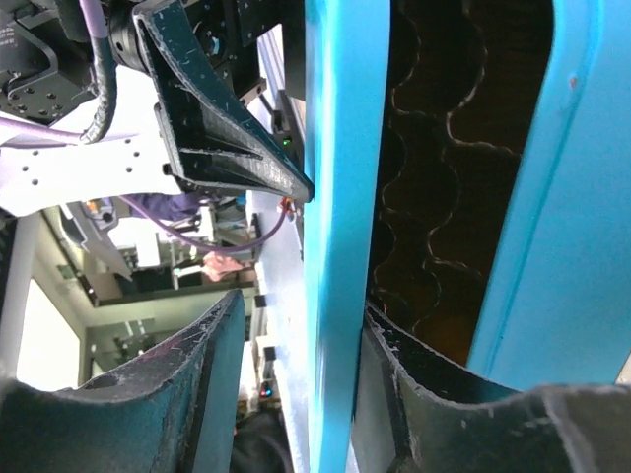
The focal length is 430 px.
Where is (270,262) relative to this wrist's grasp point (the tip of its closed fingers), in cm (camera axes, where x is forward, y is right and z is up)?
(65.7, -7.8, -2.8)

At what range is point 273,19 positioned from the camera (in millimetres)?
271

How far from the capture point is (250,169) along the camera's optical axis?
245mm

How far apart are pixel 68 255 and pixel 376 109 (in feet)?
17.728

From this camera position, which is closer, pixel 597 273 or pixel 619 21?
pixel 619 21

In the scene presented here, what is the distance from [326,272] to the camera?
110 millimetres

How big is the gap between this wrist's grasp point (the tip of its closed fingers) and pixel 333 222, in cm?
5.2

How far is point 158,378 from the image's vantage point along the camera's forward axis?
7.4 centimetres

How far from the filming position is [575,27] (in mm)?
89

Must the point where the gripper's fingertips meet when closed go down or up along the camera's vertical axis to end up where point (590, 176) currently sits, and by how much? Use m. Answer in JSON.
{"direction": "up", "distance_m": 0.036}

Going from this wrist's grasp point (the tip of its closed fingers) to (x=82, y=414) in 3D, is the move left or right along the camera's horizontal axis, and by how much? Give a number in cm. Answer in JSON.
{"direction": "left", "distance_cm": 1.6}

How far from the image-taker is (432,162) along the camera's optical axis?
193 millimetres

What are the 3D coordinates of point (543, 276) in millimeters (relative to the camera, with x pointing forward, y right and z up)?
(115, 61, -11)

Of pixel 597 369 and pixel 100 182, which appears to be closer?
pixel 597 369

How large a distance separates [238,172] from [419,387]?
203mm

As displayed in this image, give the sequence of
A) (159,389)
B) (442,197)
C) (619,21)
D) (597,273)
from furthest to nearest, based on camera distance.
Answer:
(442,197)
(597,273)
(619,21)
(159,389)

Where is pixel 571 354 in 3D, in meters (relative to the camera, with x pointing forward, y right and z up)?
(0.129, 0.077, -0.036)

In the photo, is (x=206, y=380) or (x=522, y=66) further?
(x=522, y=66)

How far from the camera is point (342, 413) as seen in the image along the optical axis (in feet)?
0.428

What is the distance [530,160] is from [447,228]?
0.069 meters

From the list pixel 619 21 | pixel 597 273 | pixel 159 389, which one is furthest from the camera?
pixel 597 273

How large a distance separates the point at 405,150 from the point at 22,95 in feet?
0.887

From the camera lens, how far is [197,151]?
236mm

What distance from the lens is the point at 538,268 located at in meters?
0.114

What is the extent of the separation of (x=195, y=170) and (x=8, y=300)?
4583mm

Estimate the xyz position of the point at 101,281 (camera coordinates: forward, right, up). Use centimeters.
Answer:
(482.8, -246.7, -51.6)

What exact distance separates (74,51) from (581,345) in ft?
1.087
